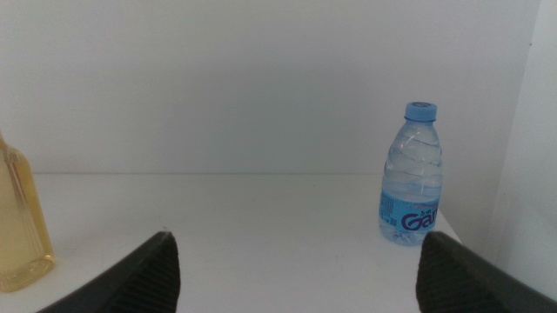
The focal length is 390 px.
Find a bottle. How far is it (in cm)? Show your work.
Location: (412, 176)
Edge pixels: (404, 244), (421, 102)
Span in the image = √((421 − 404)² + (244 − 102)²) = 143 px
Real span ≈ 16.4 cm
Depth = focal length × real span ÷ span in the image = 390 × 16.4 ÷ 143 = 44.7 cm
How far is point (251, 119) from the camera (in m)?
0.627
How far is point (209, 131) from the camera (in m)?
0.637
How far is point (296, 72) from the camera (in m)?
0.597
